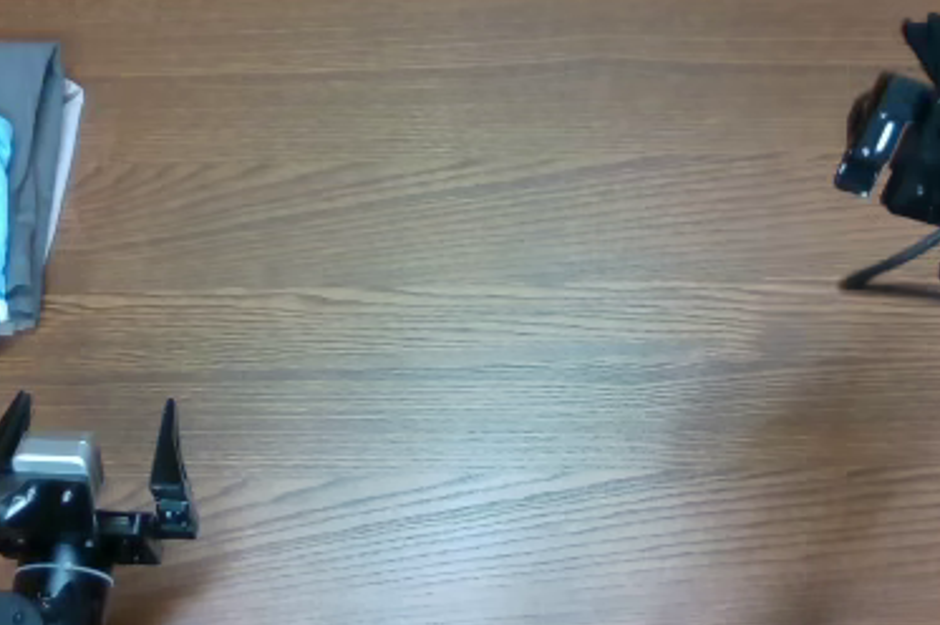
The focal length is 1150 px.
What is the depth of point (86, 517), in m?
0.690
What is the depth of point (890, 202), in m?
0.613
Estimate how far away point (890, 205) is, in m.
0.613
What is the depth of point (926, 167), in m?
0.604
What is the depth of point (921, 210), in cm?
61.4
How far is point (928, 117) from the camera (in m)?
0.593
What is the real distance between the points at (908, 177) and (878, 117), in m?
0.036
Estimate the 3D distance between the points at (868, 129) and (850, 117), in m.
0.069
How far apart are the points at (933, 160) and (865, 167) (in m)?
0.038
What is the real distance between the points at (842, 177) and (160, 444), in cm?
43.2
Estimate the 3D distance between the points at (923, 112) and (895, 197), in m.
0.046
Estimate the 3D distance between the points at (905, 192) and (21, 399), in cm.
54.9
